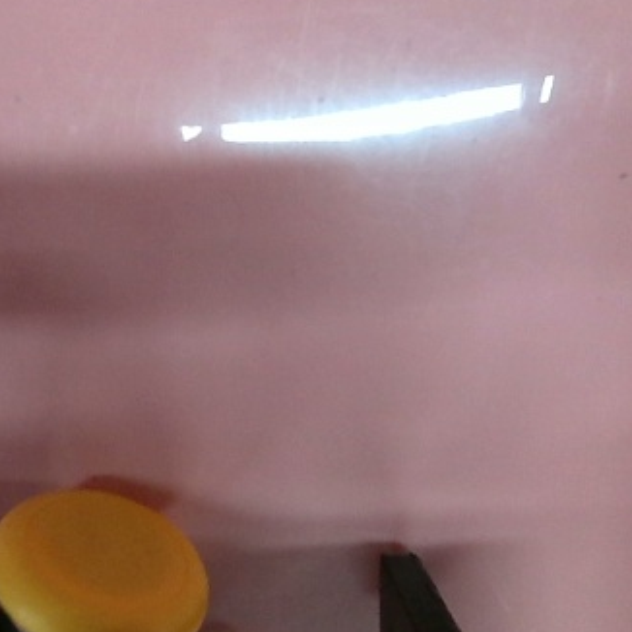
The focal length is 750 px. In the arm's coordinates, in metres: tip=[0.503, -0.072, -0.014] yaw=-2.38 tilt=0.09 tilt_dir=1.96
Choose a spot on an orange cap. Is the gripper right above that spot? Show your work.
Orange cap: at (99, 578)
Going straight down, the gripper lands at: (168, 572)
Gap right in the image ~ -0.009 m
Gap up in the image ~ 0.020 m
Image right, in the arm's axes = (cos(yaw), sin(yaw)) = (cos(-2.38), sin(-2.38)) = (-0.724, -0.690)
Image up, in the arm's axes = (-sin(yaw), cos(yaw)) = (0.690, -0.724)
Move = gap right * image right + gap up * image up = -0.009 * (-0.724, -0.690) + 0.020 * (0.690, -0.724) = (0.020, -0.008) m
Target = tip + move = (0.503, -0.072) + (0.020, -0.008) = (0.523, -0.080) m
Distance to move = sqrt(0.020**2 + (-0.008)**2) = 0.022 m
Lined up (within 0.02 m)? 0.022 >= 0.02, so no
